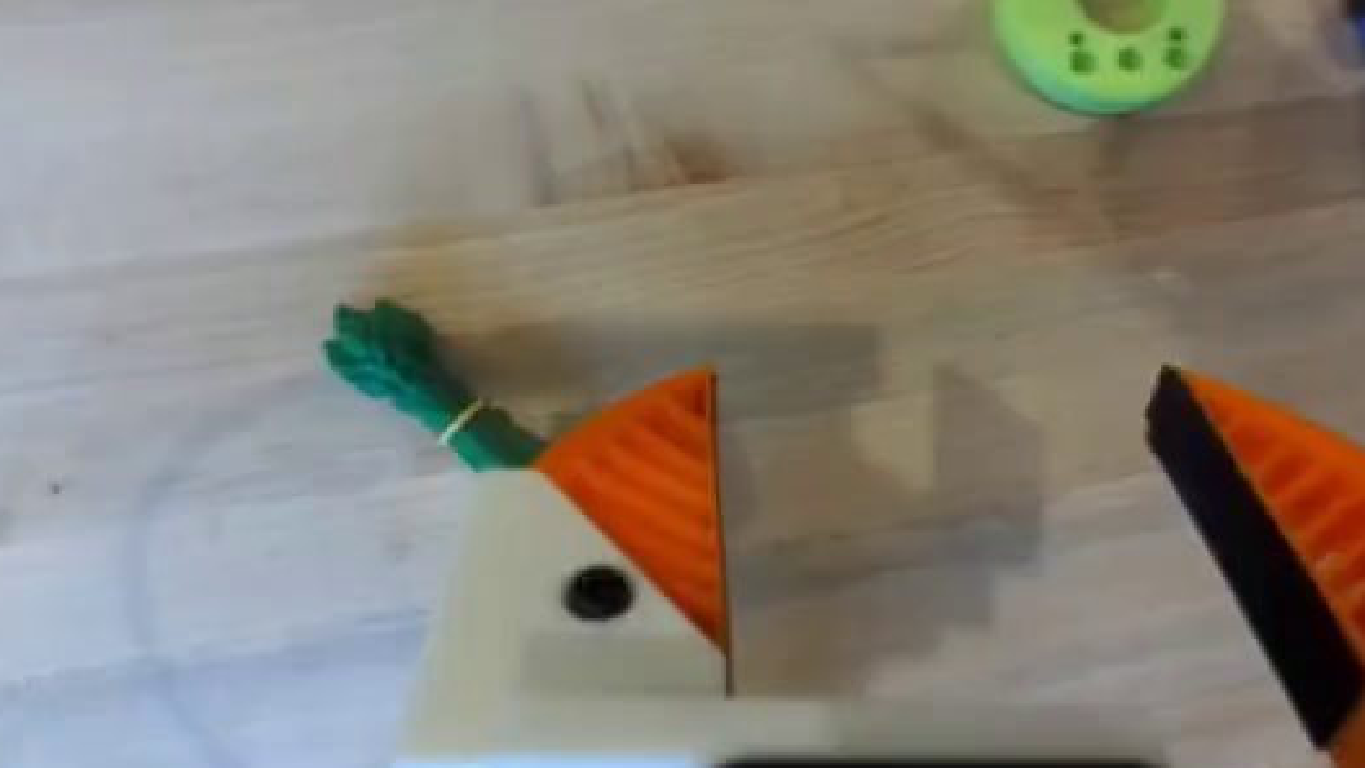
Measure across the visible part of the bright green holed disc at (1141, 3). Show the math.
Real size ≈ 9.0 cm
Opposite edges: (991, 3), (1224, 3)
Size in pixels = 1224 - 991 = 233 px
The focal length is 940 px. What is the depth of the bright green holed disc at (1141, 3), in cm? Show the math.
Depth = focal length * real size / size in pixels = 940 * 9.0 / 233 = 36.3 cm
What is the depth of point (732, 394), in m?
0.349
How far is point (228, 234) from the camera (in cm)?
33.2
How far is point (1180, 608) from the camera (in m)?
0.365
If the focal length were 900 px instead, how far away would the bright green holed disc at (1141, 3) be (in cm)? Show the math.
Depth = focal length * real size / size in pixels = 900 * 9.0 / 233 = 34.8 cm
